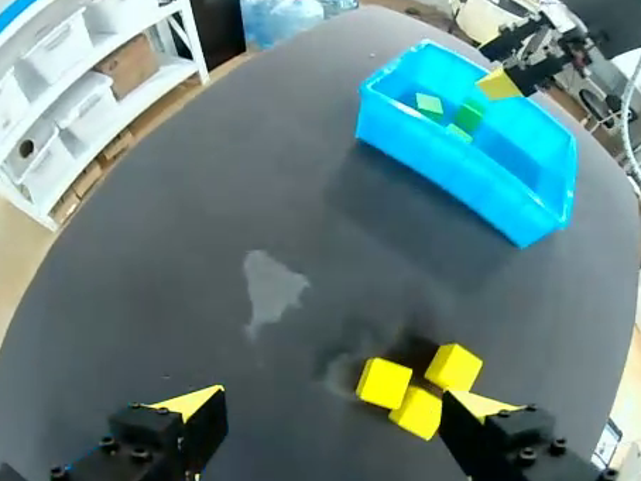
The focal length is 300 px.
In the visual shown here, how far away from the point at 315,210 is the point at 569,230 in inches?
12.79

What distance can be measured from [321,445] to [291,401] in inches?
1.71

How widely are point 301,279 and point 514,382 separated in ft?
0.732

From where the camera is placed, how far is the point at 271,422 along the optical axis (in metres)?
0.197

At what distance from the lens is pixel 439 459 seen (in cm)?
18.5

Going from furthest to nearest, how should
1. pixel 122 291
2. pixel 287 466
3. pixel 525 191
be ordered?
pixel 122 291
pixel 525 191
pixel 287 466

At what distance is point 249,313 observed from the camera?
231 millimetres

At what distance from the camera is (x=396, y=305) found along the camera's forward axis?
0.238 metres

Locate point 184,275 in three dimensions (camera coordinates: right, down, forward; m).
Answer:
(-0.121, 0.028, 0.242)

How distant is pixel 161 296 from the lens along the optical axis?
234mm

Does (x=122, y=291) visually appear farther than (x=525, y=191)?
Yes

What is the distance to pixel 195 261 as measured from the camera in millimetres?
248

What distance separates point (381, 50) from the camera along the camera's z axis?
0.404 m

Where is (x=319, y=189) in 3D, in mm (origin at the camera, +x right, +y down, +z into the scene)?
(-1, -49, 281)

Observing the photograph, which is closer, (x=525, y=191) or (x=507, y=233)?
(x=525, y=191)

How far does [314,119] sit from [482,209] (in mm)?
206

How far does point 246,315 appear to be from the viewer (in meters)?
0.231

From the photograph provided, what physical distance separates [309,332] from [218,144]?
22.1 cm

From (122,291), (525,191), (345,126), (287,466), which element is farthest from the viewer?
(345,126)

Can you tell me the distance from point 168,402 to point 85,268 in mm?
259

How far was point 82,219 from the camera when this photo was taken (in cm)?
26.4

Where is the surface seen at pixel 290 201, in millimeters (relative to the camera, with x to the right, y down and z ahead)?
(-28, -37, 275)

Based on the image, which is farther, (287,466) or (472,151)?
(472,151)
